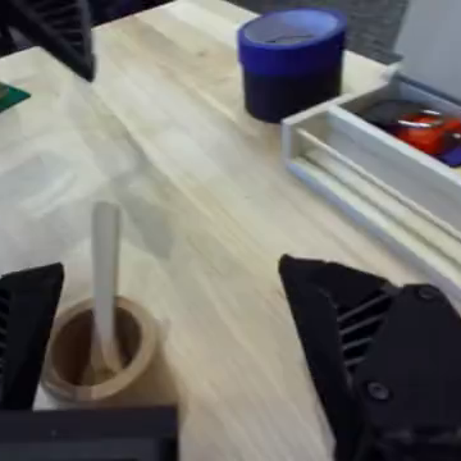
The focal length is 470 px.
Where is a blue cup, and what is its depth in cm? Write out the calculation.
Location: (291, 63)
Opposite edges: (242, 71), (342, 57)
Apparent size = √((342 − 242)² + (71 − 57)²) = 101 px
True size ≈ 8.7 cm
Depth = focal length × true size / apparent size = 470 × 8.7 / 101 = 40.5 cm
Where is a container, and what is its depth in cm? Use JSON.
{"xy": [95, 348], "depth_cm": 23.9}
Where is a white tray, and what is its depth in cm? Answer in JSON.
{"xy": [419, 179], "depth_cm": 30.3}
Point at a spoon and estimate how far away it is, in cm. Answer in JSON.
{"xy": [104, 288], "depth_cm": 22.7}
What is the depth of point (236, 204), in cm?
36.4
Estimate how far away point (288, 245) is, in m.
0.320
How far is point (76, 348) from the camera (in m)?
0.233
